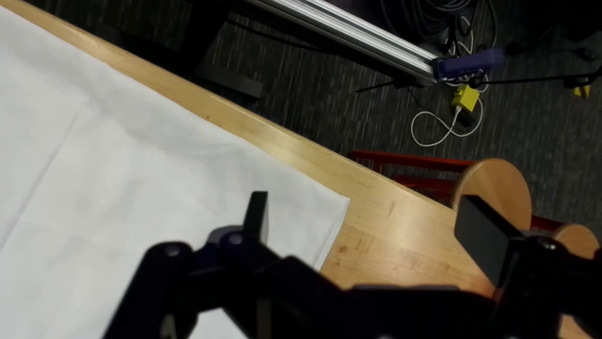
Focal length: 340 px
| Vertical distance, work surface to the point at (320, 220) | 18 mm |
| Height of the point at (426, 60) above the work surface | 49 mm |
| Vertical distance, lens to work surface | 386 mm |
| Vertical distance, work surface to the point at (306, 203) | 16 mm |
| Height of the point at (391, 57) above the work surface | 43 mm |
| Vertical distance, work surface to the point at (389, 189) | 0 mm |
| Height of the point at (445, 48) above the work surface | 38 mm |
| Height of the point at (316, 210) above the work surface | 18 mm |
